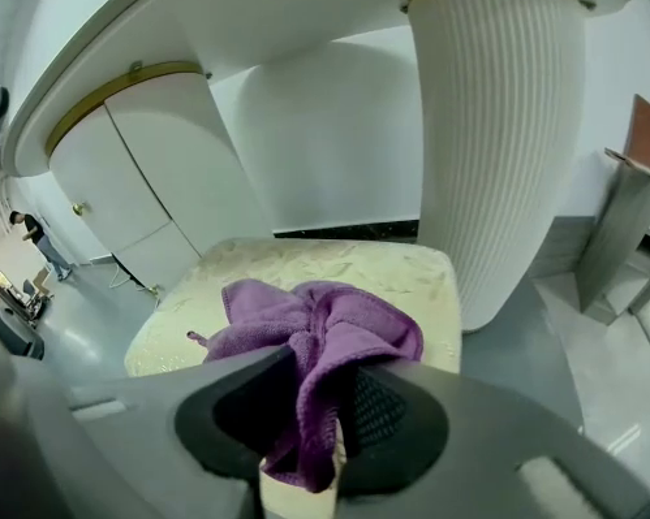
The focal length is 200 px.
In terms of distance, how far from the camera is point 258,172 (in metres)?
0.676

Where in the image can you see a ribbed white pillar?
[499,141]

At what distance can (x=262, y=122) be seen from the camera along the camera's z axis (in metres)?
0.549

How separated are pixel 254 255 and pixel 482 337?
0.624 metres

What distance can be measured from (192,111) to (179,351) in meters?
0.373

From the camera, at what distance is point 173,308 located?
19.9cm

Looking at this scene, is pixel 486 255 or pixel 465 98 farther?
pixel 486 255

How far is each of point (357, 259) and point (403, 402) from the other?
14.5 centimetres

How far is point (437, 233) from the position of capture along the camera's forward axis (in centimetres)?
38.8

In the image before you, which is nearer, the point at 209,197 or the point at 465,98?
the point at 465,98

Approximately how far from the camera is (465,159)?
0.242 metres

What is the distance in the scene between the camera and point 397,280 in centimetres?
16.5

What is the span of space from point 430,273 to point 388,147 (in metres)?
0.574

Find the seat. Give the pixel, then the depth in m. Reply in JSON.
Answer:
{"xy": [285, 262], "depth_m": 0.213}

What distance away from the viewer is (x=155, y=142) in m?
0.213

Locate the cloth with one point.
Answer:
[311, 328]

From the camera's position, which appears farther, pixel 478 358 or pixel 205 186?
pixel 478 358

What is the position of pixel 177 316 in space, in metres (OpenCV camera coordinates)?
(-0.167, 0.068, 0.188)

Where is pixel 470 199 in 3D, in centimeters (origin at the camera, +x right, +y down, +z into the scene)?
(23.8, -9.4, 27.3)

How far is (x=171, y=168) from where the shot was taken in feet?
0.823
